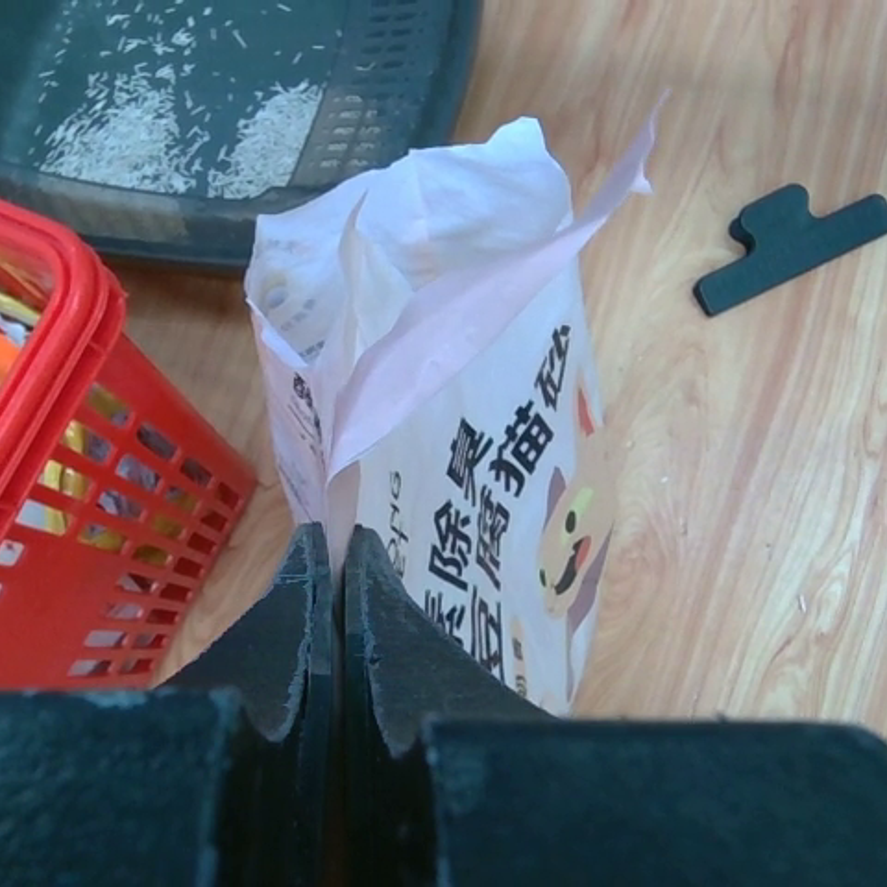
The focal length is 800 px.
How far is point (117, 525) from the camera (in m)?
0.332
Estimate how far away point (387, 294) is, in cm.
19.1
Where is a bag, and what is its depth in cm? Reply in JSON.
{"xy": [411, 276], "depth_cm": 20.7}
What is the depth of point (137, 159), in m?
0.546
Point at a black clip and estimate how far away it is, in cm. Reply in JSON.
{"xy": [791, 241], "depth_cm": 40.7}
